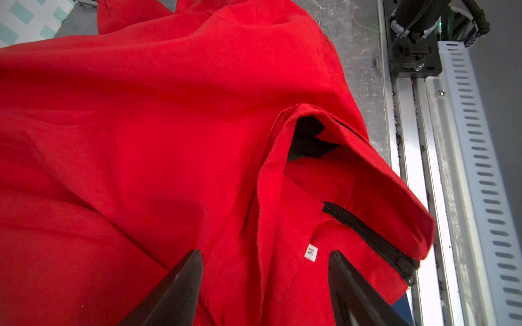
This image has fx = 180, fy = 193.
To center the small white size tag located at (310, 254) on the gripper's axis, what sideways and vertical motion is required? Right by 4.4 cm, down by 6.2 cm
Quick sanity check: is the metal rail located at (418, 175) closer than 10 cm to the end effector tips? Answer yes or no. No
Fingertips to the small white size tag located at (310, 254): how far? ~9.1 cm
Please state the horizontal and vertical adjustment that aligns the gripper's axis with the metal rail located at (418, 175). Right by 20.3 cm, down by 3.8 cm
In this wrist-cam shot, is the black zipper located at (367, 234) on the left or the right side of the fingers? Right
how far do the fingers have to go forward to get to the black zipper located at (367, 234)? ~6.3 cm
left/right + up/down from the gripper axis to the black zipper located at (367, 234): Right by 10.0 cm, down by 5.2 cm
